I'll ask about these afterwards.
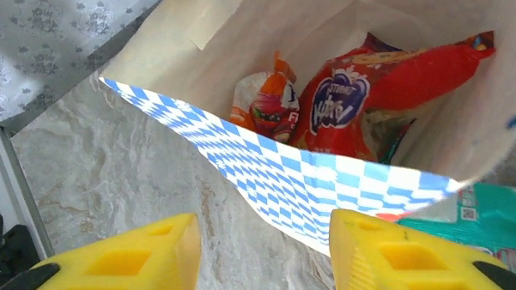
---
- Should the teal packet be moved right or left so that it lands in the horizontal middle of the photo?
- left
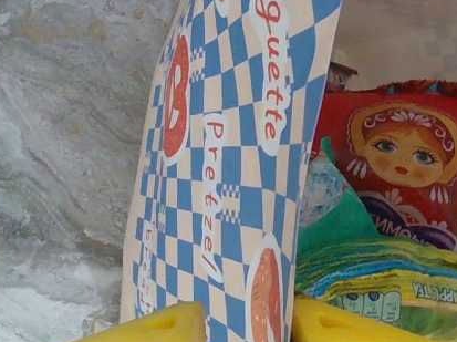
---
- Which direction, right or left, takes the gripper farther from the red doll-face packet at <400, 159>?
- left
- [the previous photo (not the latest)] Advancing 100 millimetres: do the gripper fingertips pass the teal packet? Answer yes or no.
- no
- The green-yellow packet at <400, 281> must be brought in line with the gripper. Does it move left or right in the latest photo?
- left
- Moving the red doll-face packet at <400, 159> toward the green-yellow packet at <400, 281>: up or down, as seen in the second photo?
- down
